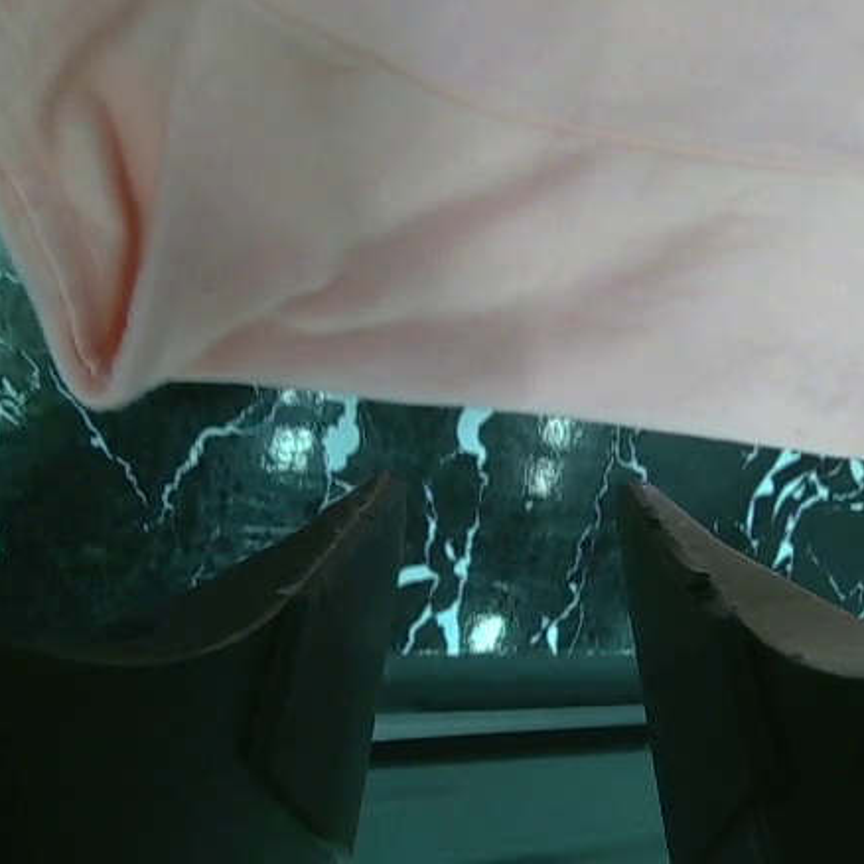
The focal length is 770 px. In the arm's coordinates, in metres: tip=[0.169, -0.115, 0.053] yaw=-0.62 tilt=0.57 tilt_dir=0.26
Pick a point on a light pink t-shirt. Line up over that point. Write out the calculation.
Light pink t-shirt: at (782, 182)
Where the gripper would land: (441, 402)
Gap right in the image ~ 0.092 m
Gap up in the image ~ 0.048 m
Image right, in the arm's axes = (cos(yaw), sin(yaw)) = (cos(-0.62), sin(-0.62)) = (0.814, -0.581)
Image up, in the arm's axes = (-sin(yaw), cos(yaw)) = (0.581, 0.814)
Move = gap right * image right + gap up * image up = 0.092 * (0.814, -0.581) + 0.048 * (0.581, 0.814) = (0.103, -0.014) m
New position = tip + move = (0.169, -0.115) + (0.103, -0.014) = (0.272, -0.129) m
Distance to move = sqrt(0.103**2 + (-0.014)**2) = 0.104 m
Lined up to begin with (within 0.02 m)? 0.104 >= 0.02, so no
